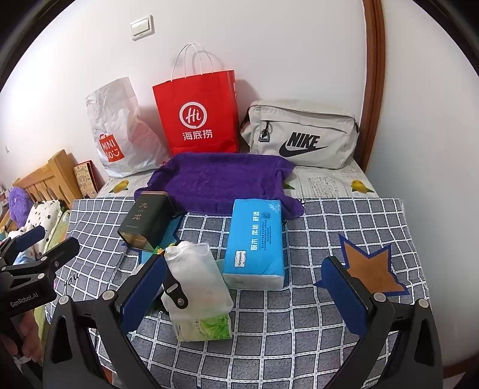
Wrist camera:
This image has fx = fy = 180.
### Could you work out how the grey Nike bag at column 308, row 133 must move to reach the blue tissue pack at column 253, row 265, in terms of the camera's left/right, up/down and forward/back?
Left 169 mm, then down 286 mm, then back 221 mm

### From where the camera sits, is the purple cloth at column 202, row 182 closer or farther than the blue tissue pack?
Farther

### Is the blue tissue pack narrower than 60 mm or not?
No

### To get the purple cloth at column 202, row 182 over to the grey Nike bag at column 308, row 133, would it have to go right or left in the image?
Right

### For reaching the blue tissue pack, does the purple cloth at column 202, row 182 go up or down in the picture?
Down

